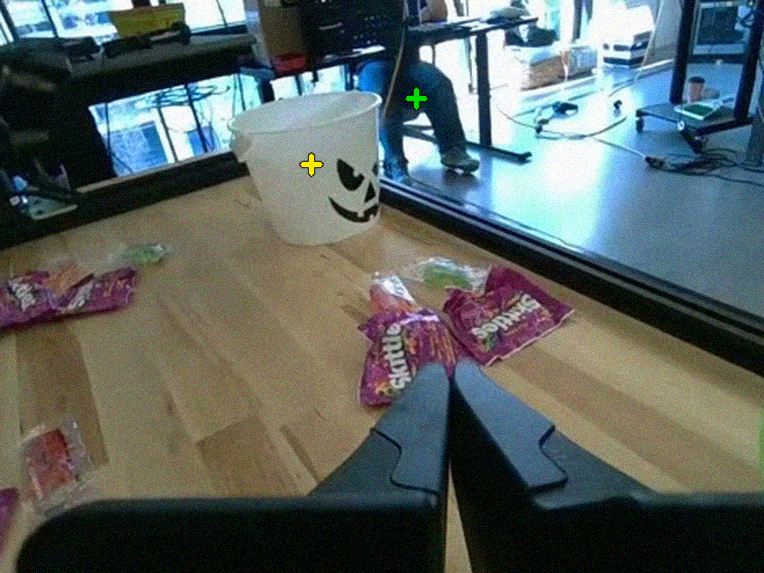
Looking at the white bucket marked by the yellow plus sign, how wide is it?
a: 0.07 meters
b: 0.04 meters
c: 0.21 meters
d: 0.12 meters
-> d
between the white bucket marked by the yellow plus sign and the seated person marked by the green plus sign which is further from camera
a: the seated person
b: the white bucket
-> a
